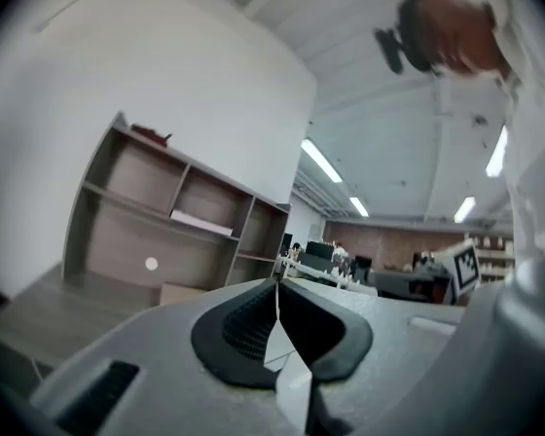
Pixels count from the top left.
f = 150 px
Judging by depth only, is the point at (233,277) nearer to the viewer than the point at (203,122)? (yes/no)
No

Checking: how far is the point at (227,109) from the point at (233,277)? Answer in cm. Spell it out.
Ninety-nine centimetres

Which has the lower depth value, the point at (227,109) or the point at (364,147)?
The point at (227,109)

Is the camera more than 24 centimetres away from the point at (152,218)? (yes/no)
Yes

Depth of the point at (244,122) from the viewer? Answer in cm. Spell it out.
Seventy-nine centimetres

